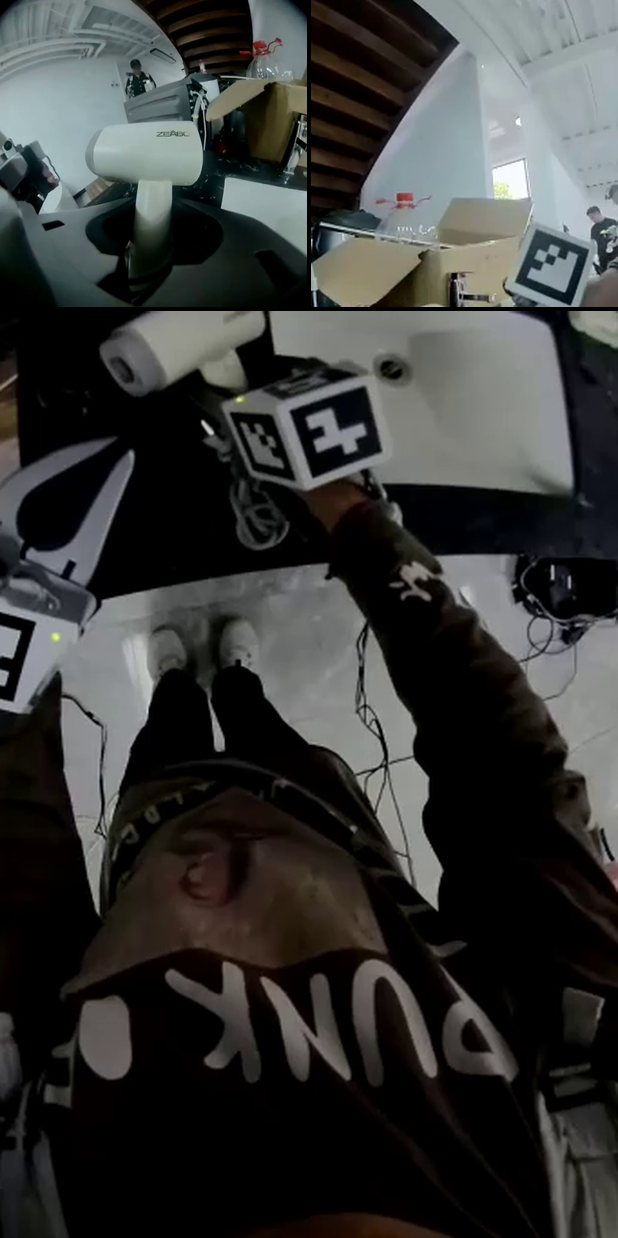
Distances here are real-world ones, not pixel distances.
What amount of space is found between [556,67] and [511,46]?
0.470 metres

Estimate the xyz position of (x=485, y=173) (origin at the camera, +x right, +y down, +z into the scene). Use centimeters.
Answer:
(13.7, 12.5, 133.4)

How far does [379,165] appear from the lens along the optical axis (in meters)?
2.146

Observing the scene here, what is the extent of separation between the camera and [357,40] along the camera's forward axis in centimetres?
142.7

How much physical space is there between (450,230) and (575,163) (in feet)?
13.213

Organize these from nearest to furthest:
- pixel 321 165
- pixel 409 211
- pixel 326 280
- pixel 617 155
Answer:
pixel 326 280 → pixel 409 211 → pixel 321 165 → pixel 617 155

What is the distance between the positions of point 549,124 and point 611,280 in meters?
3.205

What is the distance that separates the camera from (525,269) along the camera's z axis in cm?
14.8

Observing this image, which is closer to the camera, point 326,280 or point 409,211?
point 326,280

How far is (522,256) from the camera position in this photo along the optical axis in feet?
0.509

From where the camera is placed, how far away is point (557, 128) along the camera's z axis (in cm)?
323.6

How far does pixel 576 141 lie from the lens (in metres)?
3.499

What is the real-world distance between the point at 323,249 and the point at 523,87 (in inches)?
89.33

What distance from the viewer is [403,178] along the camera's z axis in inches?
71.35

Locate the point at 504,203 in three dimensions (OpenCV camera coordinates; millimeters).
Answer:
(233, 280, 1145)

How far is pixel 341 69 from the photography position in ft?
4.893

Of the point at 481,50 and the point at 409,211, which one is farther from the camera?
the point at 481,50

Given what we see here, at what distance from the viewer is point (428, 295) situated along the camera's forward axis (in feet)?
1.568

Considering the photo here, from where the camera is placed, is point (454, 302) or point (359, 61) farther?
point (359, 61)

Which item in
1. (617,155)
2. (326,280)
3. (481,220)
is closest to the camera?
(326,280)

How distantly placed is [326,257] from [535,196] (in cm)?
179.9

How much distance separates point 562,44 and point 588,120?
1.553 m

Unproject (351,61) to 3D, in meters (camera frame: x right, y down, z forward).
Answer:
(-0.893, -0.775, 1.579)
